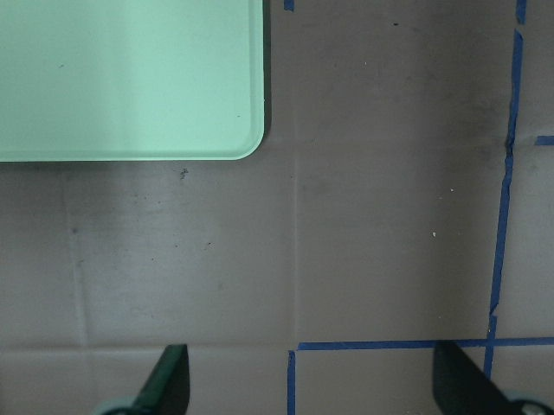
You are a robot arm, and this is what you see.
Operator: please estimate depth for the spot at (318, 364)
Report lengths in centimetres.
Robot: 48.0 cm
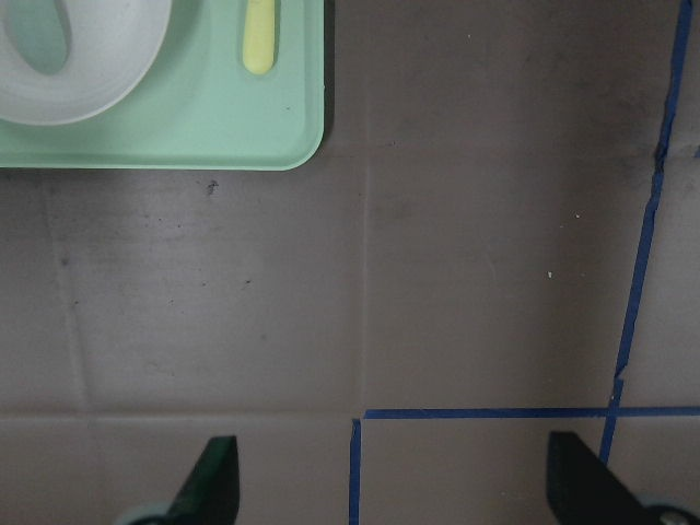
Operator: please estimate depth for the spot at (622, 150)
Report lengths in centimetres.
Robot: 39.7 cm
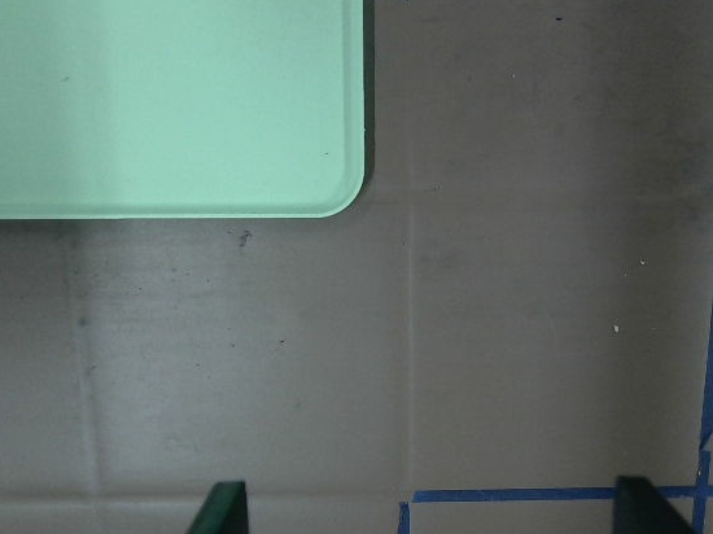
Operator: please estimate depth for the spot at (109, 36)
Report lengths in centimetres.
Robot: 42.1 cm
